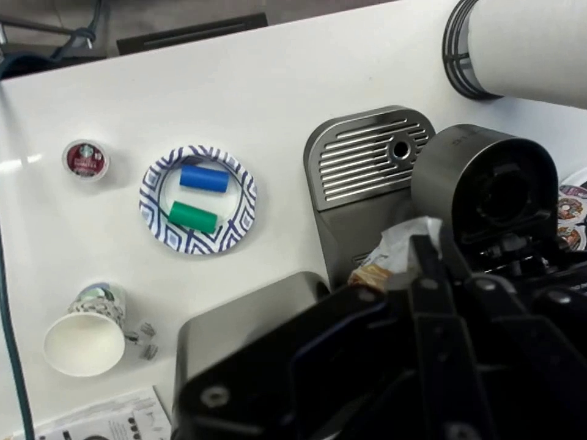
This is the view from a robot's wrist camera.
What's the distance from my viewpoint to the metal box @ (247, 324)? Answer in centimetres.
62.8 centimetres.
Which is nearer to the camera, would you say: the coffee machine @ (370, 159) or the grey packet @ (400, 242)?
The grey packet.
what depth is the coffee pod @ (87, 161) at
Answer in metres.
0.537 metres.
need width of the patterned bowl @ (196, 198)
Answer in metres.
0.148 metres.
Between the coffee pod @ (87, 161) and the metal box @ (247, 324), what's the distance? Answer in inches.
11.5 inches.
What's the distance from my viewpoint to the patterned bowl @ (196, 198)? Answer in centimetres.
62.7 centimetres.
